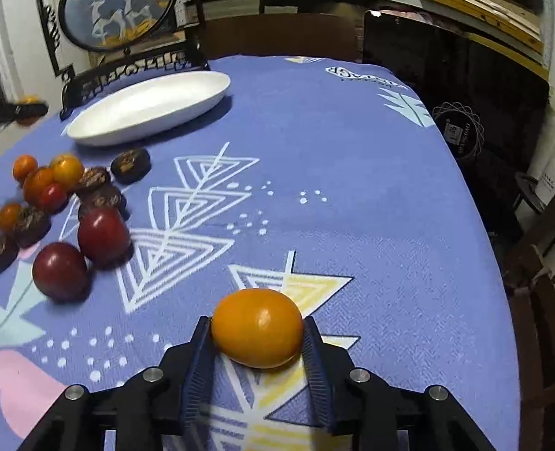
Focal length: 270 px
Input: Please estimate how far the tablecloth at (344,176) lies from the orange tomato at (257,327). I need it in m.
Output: 0.153 m
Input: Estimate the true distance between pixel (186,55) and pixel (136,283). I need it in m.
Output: 0.643 m
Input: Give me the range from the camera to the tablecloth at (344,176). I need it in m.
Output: 0.214 m
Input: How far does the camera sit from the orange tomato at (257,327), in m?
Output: 0.099 m
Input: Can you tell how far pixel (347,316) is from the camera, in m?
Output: 0.127 m
